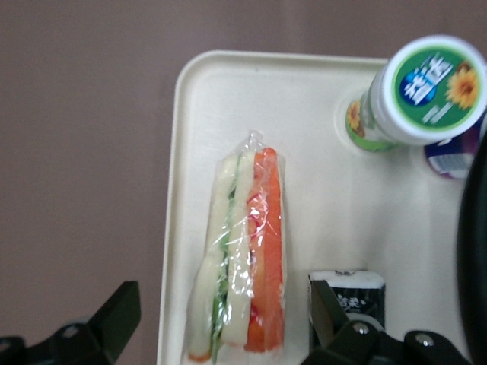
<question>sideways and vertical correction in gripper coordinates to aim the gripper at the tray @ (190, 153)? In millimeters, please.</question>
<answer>Left 37 millimeters, up 66 millimeters</answer>
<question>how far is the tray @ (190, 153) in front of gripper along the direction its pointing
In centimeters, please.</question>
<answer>9.7 centimeters</answer>
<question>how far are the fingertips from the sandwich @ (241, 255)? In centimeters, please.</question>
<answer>1.8 centimeters</answer>
